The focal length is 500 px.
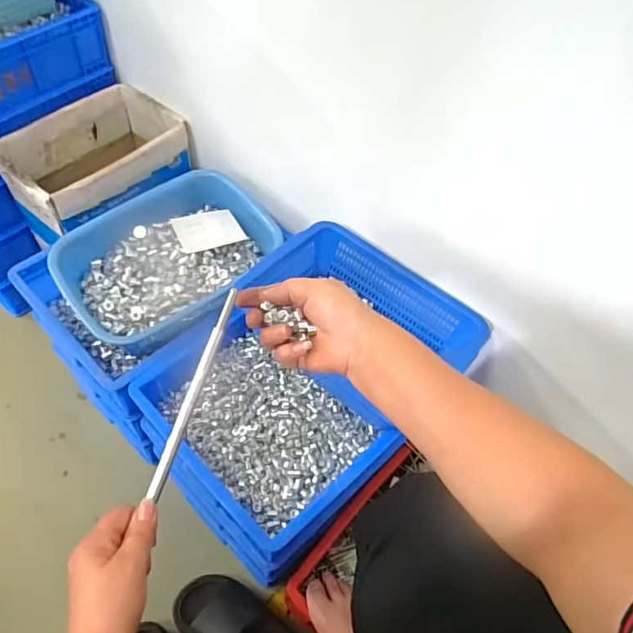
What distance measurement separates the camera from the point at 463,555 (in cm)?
37.4

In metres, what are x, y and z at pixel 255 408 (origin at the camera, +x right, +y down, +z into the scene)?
(-0.092, 0.138, 0.728)

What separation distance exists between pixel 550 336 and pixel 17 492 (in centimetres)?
92.7

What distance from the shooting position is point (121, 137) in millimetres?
1057

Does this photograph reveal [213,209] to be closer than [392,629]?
No

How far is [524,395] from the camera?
780 millimetres

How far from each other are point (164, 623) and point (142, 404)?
1.152 ft

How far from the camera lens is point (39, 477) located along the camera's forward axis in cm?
87.8

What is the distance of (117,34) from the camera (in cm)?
93.4

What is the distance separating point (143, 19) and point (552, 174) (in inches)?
28.95

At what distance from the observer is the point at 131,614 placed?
345mm

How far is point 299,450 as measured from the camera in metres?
0.70

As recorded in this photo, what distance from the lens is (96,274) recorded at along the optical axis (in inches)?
32.53

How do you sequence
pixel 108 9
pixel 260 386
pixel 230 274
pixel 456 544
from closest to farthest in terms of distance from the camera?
pixel 456 544 → pixel 260 386 → pixel 230 274 → pixel 108 9

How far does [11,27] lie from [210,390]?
718 millimetres

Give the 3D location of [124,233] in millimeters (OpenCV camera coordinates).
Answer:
(-335, -145, 855)

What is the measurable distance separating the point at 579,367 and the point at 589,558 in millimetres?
447

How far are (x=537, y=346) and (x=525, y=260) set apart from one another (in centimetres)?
12.1

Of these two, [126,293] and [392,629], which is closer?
[392,629]

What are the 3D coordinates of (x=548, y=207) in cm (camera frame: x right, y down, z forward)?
(30.0, -14.0, 68.2)

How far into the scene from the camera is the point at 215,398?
723mm

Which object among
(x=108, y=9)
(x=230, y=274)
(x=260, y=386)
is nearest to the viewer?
(x=260, y=386)

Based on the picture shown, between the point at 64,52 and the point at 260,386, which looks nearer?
the point at 260,386
